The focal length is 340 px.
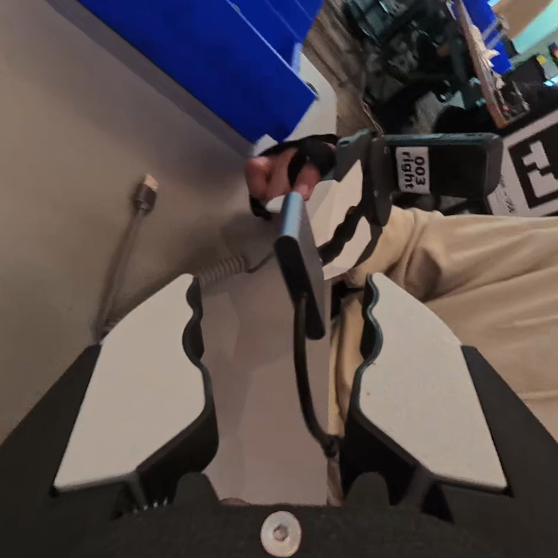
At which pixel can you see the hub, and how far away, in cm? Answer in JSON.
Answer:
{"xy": [304, 259], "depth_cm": 14.2}

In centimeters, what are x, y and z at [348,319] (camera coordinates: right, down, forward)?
(11.6, 7.0, 54.9)

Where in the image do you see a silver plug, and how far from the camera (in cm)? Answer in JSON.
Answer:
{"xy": [145, 192], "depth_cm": 28.4}

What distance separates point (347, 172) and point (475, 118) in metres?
2.494

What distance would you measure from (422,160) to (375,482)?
274 millimetres

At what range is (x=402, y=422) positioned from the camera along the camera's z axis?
0.067 meters

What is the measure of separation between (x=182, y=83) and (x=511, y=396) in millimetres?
409

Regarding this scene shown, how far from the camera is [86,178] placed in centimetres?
26.8

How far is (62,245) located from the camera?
0.783 ft

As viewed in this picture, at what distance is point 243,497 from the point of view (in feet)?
0.852

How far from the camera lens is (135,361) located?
83 mm

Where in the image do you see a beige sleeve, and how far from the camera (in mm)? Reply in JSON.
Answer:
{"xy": [493, 311], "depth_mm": 466}

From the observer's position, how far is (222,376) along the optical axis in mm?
286

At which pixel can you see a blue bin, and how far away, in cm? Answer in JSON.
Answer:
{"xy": [167, 8], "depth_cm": 31.2}

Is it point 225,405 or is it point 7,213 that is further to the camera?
point 225,405

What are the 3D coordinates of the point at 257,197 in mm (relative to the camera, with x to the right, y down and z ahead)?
(-18, -71, 309)

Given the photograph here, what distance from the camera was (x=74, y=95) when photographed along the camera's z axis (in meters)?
0.287

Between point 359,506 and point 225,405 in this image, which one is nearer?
point 359,506

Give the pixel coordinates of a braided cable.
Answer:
(121, 259)

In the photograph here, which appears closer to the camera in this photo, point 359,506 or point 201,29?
point 359,506

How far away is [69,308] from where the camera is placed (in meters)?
0.227

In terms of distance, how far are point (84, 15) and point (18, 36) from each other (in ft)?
0.251
